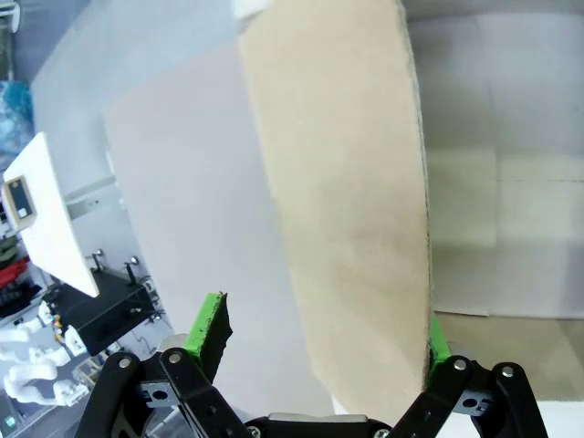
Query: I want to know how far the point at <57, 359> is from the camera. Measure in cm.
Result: about 173 centimeters
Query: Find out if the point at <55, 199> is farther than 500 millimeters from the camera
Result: yes
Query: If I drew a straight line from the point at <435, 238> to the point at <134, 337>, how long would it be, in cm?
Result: about 360 centimeters
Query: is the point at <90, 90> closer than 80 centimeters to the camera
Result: no
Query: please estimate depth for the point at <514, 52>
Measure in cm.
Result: about 17 centimeters
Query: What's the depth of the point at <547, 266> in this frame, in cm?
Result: about 21 centimeters
